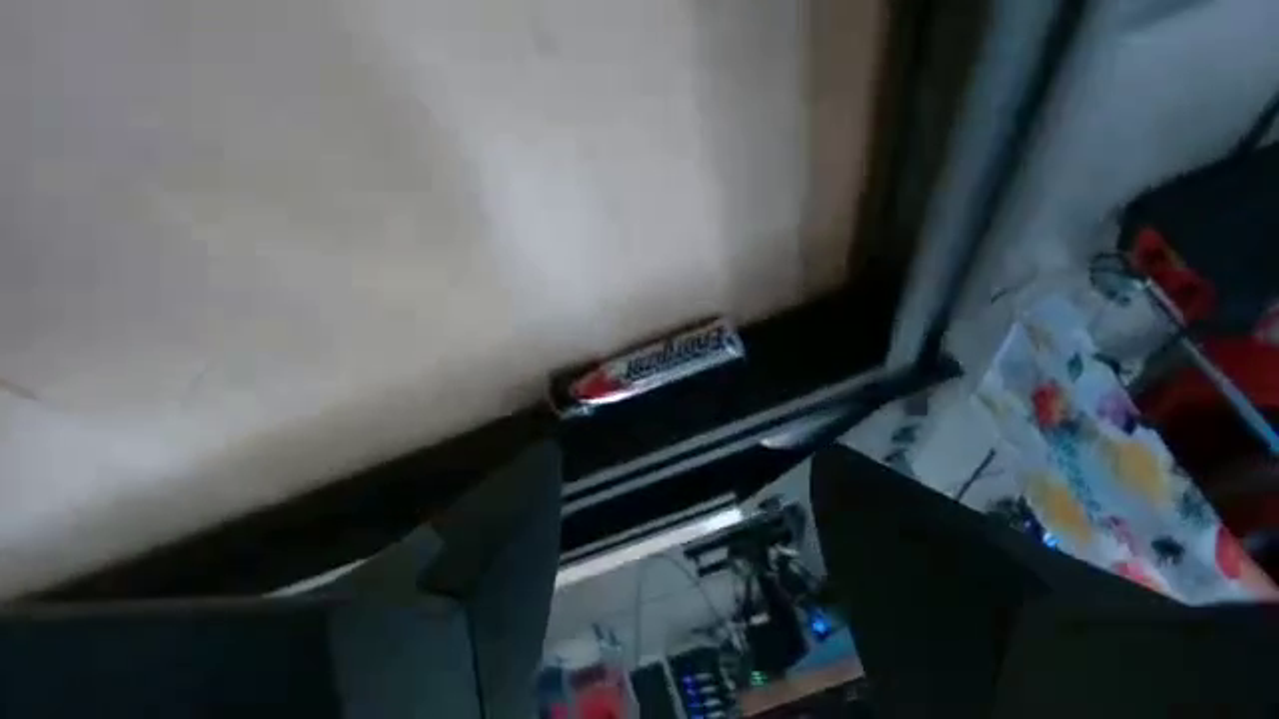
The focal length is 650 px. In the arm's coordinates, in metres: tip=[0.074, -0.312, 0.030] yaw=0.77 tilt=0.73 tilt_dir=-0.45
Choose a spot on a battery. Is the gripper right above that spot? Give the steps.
Battery: pixel (650, 368)
Spot straight below the gripper: (636, 294)
Error right in the picture ≈ 0.002 m
Error up in the picture ≈ -0.023 m
Picture right, in the arm's axes = (cos(yaw), sin(yaw)) = (cos(0.77), sin(0.77)) = (0.718, 0.696)
Picture up, in the arm's axes = (-sin(yaw), cos(yaw)) = (-0.696, 0.718)
Move = error right × picture right + error up × picture up = 0.002 × (0.718, 0.696) + (-0.023) × (-0.696, 0.718) = (0.017, -0.015) m
New position = tip + move = (0.074, -0.312) + (0.017, -0.015) = (0.091, -0.327) m
Length of the move = √(0.017² + (-0.015)²) = 0.023 m
Lined up (within 0.02 m)? 0.023 ≥ 0.02, so no
